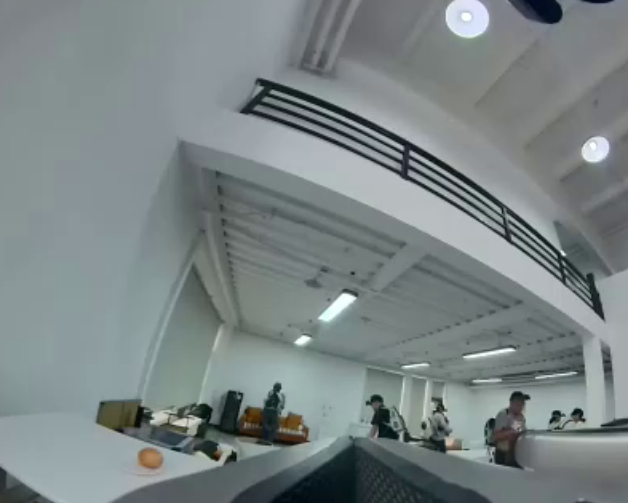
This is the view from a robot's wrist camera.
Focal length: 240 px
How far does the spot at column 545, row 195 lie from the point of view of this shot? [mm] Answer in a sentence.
From the viewpoint of this photo, the spot at column 545, row 195 is 3298 millimetres away.

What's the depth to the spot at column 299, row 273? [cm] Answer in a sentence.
Relative to the camera, the spot at column 299, row 273 sits at a depth of 330.5 centimetres.

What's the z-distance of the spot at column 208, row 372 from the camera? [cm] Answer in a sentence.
The range from the camera to the spot at column 208, row 372 is 505.7 centimetres.

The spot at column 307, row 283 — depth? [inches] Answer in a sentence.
The spot at column 307, row 283 sits 103.5 inches from the camera.

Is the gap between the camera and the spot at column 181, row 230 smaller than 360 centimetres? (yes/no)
yes

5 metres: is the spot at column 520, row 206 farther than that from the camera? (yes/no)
no

